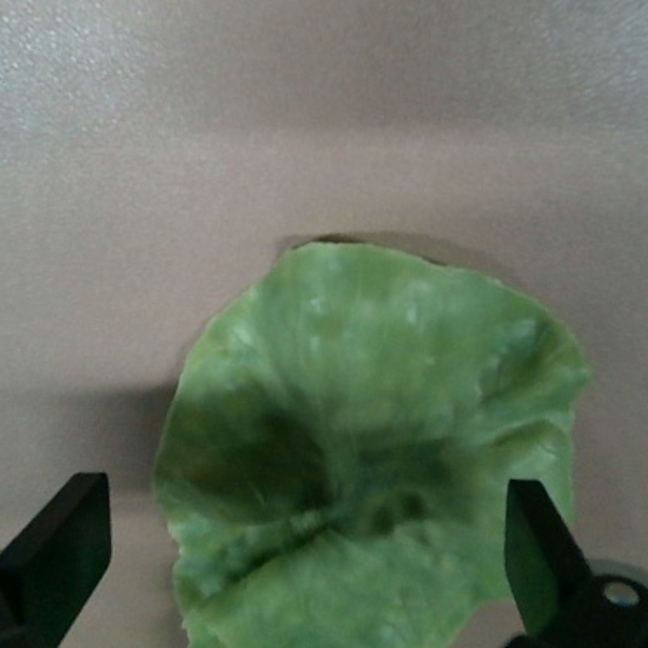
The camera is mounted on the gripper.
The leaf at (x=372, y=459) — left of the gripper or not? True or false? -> false
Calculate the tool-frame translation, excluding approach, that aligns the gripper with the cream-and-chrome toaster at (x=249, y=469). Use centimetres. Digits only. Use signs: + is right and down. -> no cream-and-chrome toaster in view
